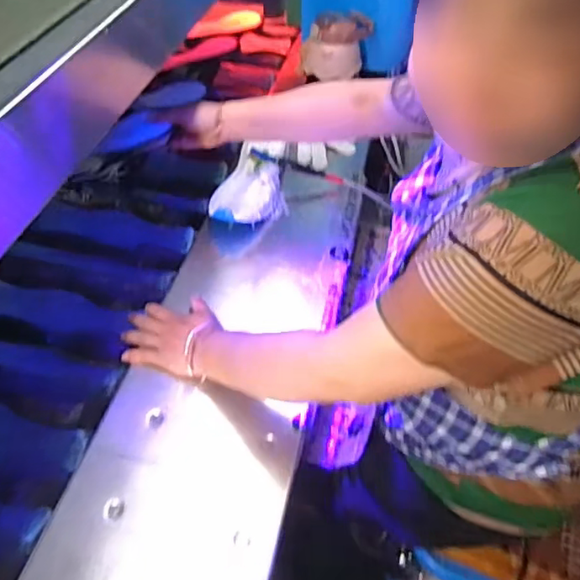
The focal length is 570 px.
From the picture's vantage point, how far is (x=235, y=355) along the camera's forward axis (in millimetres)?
649

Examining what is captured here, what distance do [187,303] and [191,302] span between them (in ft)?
0.087

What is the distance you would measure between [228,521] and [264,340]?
198 mm

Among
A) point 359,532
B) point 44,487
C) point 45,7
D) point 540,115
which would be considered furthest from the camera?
point 359,532

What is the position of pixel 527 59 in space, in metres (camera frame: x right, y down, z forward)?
(0.163, -0.161, 0.374)

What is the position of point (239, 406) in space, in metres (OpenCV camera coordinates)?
(-0.063, 0.134, 0.728)

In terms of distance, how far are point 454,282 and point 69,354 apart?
2.480 ft

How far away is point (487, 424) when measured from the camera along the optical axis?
0.644 m

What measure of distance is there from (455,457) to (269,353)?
0.269m

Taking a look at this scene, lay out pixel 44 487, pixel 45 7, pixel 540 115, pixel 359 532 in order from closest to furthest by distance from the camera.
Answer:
1. pixel 540 115
2. pixel 45 7
3. pixel 44 487
4. pixel 359 532

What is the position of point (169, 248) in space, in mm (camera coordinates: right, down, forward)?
(-243, -96, 1143)

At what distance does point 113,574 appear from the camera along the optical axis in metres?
0.612

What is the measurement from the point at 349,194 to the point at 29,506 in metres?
0.669

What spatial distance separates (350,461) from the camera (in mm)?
802

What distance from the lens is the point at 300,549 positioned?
3.986 ft

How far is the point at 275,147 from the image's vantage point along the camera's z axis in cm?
104.2

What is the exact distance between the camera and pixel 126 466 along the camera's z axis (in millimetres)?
677

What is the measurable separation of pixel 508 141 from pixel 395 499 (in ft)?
1.767

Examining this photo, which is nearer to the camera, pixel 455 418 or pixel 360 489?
pixel 455 418

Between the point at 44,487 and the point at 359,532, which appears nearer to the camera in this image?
the point at 44,487

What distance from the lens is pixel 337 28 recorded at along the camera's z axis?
108.9cm

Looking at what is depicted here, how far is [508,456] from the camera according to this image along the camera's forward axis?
65.8cm

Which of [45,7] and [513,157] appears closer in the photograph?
[513,157]
